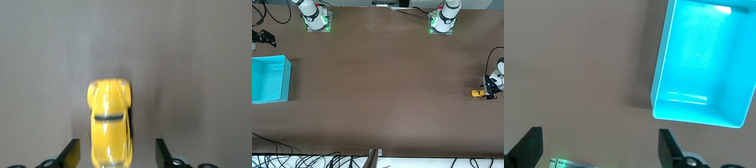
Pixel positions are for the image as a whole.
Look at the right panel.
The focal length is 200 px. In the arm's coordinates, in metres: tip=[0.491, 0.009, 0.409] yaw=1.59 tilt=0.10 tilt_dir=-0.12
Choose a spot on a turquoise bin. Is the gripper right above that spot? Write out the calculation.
Turquoise bin: at (663, 65)
Spot straight below the gripper: (611, 50)
Offset right in the image ≈ 0.120 m
Offset up in the image ≈ -0.018 m
Image right, in the arm's axes = (cos(yaw), sin(yaw)) = (cos(1.59), sin(1.59)) = (-0.019, 1.000)
Image up, in the arm's axes = (-sin(yaw), cos(yaw)) = (-1.000, -0.019)
Move = offset right × image right + offset up × image up = 0.120 × (-0.019, 1.000) + (-0.018) × (-1.000, -0.019) = (0.016, 0.120) m
New position = tip + move = (0.491, 0.009) + (0.016, 0.120) = (0.507, 0.129) m
Distance to move = √(0.016² + 0.120²) = 0.121 m
Lined up (within 0.02 m)? 0.121 ≥ 0.02, so no
